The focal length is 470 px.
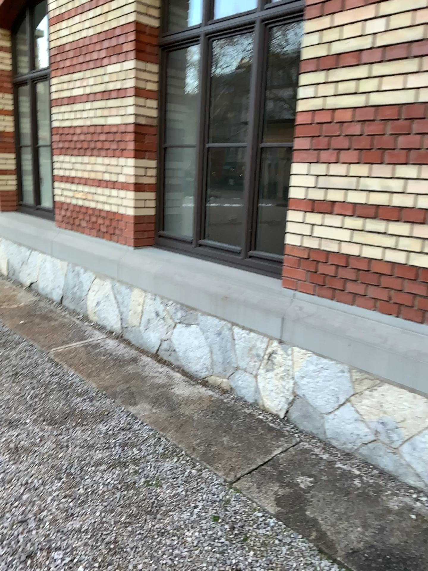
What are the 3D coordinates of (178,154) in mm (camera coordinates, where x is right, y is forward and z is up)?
(-299, 4062, 1077)

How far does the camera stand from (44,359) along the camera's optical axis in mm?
3855

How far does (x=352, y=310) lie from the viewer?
2633mm

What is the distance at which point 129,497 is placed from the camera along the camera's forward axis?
228cm

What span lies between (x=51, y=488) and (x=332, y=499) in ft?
4.50

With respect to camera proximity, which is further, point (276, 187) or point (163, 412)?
point (276, 187)

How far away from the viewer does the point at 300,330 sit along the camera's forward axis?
2.82 metres

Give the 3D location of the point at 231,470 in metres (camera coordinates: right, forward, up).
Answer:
(0.10, 2.50, -1.01)

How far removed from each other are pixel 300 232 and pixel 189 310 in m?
1.15

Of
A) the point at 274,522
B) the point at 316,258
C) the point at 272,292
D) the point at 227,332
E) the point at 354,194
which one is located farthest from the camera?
the point at 227,332

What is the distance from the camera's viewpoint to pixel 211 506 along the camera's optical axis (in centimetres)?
224

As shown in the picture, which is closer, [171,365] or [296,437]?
[296,437]

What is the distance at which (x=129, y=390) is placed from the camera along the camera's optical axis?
3367 millimetres

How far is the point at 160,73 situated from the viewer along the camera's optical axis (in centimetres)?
408

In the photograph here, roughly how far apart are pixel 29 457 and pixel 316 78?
262 centimetres

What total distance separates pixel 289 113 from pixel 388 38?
0.80 m

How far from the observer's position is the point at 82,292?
4781mm

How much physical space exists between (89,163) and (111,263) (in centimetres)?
106

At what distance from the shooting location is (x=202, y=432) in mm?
2848

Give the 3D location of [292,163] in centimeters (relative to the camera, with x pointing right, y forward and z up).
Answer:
(47, 283, 70)

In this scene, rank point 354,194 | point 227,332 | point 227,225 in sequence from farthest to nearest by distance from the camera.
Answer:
point 227,225 > point 227,332 > point 354,194

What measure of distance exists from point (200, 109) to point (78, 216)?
6.33 feet

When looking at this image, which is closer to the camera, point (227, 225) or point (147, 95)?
point (227, 225)
